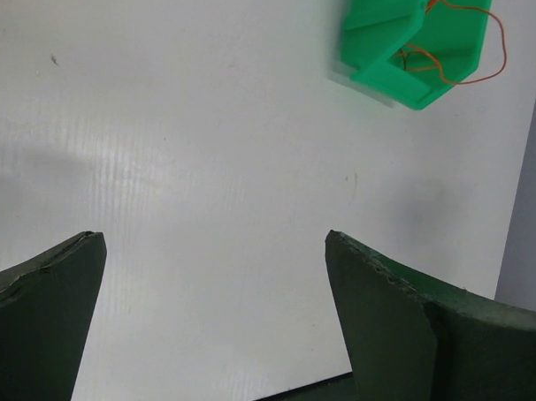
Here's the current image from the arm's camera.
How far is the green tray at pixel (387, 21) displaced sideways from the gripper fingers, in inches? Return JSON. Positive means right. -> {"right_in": 6}
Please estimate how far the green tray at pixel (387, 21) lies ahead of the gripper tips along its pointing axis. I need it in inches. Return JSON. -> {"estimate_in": 10}
